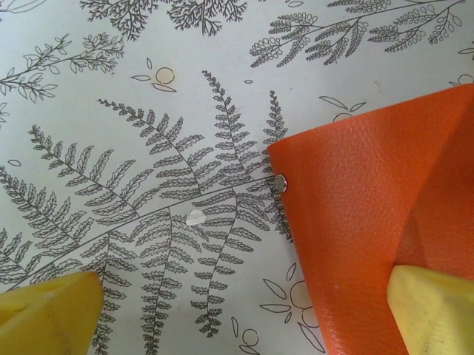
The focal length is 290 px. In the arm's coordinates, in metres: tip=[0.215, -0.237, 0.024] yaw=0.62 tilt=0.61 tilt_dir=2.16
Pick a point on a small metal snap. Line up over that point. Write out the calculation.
Small metal snap: at (280, 180)
Where the gripper would land: (244, 277)
Error right in the image ≈ 0.014 m
Error up in the image ≈ 0.035 m
Image right, in the arm's axes = (cos(yaw), sin(yaw)) = (cos(0.62), sin(0.62)) = (0.814, 0.581)
Image up, in the arm's axes = (-sin(yaw), cos(yaw)) = (-0.581, 0.814)
Move = error right × image right + error up × image up = 0.014 × (0.814, 0.581) + 0.035 × (-0.581, 0.814) = (-0.009, 0.037) m
New position = tip + move = (0.215, -0.237) + (-0.009, 0.037) = (0.206, -0.200) m
Distance to move = √((-0.009)² + 0.037²) = 0.038 m
Lined up to begin with (within 0.02 m)? 0.038 ≥ 0.02, so no
